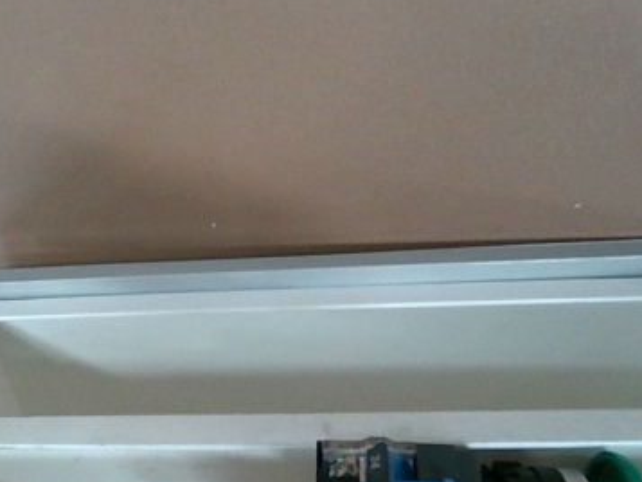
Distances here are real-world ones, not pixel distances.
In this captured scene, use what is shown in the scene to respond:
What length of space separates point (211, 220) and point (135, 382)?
0.069 metres

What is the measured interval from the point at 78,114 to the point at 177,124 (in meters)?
0.034

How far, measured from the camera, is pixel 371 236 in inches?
10.04

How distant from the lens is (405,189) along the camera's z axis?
24.6cm

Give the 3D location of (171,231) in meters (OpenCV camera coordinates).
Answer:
(-0.056, -0.004, 0.256)

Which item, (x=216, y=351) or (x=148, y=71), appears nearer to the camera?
(x=148, y=71)

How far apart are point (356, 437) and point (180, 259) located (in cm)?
11.5

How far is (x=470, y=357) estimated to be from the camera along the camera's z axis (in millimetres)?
249

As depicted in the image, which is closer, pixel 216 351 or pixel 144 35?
pixel 144 35

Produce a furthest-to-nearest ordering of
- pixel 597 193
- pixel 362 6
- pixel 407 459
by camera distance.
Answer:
pixel 597 193 → pixel 362 6 → pixel 407 459

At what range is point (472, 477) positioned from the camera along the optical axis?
16.5cm

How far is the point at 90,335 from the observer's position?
24.7cm

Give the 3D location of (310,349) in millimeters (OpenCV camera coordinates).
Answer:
(-4, 39, 248)

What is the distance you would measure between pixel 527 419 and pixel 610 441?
1.9 centimetres

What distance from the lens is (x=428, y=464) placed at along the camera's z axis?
0.167 metres

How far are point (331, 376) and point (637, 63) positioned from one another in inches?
5.45

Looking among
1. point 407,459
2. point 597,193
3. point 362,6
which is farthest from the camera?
point 597,193

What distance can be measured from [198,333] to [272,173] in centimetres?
6.2

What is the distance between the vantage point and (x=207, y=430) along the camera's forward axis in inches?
7.16

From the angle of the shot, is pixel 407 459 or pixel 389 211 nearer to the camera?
pixel 407 459

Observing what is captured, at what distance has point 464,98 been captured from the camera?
0.753 ft

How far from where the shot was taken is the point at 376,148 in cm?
23.8

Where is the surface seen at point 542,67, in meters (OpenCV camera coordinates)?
(0.066, -0.052, 0.225)
